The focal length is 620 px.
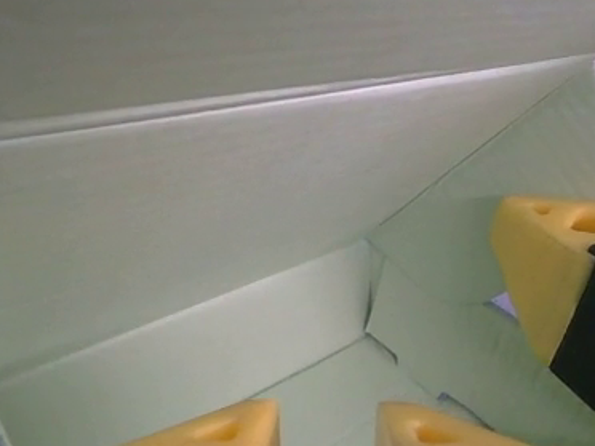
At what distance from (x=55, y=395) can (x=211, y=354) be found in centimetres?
4.4

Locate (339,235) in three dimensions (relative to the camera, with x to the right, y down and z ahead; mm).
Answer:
(13, 4, 196)

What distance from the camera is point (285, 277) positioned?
204 millimetres

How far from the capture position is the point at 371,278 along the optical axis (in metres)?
0.217

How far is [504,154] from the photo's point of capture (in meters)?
0.164

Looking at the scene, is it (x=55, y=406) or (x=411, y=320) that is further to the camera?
(x=411, y=320)

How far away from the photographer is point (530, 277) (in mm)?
147

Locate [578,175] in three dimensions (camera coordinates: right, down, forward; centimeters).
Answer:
(7.0, -1.2, 15.2)

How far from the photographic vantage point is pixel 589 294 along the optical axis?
0.428ft

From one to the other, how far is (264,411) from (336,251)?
0.425 ft

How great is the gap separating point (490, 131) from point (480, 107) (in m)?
0.022

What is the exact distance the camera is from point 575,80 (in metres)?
0.146

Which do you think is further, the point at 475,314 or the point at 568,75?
the point at 475,314

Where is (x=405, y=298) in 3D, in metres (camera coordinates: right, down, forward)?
(0.037, 0.025, 0.211)

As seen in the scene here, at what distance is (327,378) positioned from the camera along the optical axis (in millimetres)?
200

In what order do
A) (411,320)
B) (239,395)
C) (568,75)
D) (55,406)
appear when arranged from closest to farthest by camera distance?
(568,75) < (55,406) < (239,395) < (411,320)

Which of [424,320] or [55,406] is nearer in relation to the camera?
[55,406]

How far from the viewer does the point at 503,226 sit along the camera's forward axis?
15.7 cm

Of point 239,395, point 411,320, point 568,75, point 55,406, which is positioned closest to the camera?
point 568,75

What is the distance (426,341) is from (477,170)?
0.066m

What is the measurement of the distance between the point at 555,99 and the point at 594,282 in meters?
0.048

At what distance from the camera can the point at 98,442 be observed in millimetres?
169

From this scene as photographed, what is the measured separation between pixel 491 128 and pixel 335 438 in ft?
0.339
